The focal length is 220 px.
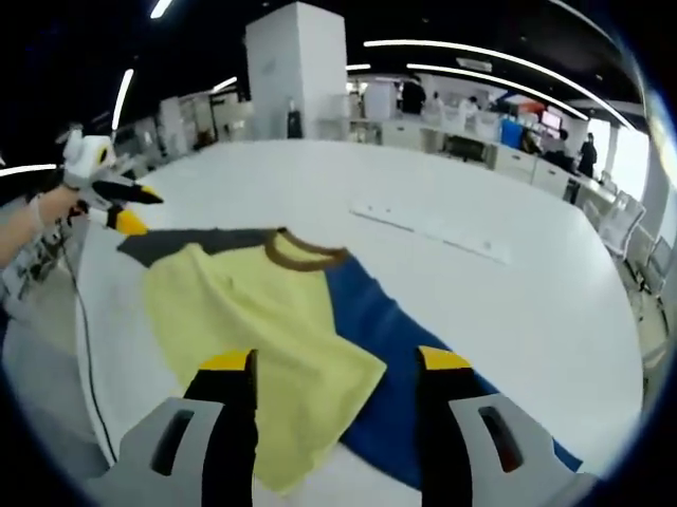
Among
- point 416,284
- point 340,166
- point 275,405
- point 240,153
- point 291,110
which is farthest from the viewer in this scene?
point 291,110

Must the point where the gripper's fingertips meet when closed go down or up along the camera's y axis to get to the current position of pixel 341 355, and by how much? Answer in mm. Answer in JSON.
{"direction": "down", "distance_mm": 35}

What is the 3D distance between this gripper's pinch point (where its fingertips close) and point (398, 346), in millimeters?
99

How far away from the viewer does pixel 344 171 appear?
626 mm

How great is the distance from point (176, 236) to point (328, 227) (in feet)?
1.103

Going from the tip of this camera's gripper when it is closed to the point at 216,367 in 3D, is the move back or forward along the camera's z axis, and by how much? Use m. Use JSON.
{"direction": "back", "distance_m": 0.050}

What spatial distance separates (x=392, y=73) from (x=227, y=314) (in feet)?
21.691

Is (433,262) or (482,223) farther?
(482,223)

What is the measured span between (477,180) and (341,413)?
0.729 m

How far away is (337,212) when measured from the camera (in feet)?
1.399

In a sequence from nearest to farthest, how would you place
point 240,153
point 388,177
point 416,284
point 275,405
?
point 275,405
point 416,284
point 388,177
point 240,153

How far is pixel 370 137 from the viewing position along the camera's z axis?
281.1 centimetres

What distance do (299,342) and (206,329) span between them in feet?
0.400

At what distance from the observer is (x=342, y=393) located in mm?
156

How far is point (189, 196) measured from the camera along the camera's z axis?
58.5cm

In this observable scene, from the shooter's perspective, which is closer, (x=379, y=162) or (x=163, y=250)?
(x=163, y=250)

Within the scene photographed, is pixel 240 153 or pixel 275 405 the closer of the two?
pixel 275 405

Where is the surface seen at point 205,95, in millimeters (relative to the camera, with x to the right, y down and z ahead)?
(-3350, -4113, 3997)

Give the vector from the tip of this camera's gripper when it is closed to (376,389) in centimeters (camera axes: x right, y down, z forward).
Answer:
(2.5, 6.4, 4.4)

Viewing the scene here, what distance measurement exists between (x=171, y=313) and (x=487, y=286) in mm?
434

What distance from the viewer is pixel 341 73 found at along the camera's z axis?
8.067ft

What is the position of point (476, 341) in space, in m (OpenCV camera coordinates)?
(0.154, 0.095, 0.196)

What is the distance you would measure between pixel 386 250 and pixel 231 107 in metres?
5.958

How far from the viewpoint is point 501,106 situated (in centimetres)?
307.6

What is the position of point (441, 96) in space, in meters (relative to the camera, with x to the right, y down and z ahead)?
(2.973, -4.418, 4.621)

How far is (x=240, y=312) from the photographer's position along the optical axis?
0.218m

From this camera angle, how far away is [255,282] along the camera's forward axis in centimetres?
28.6
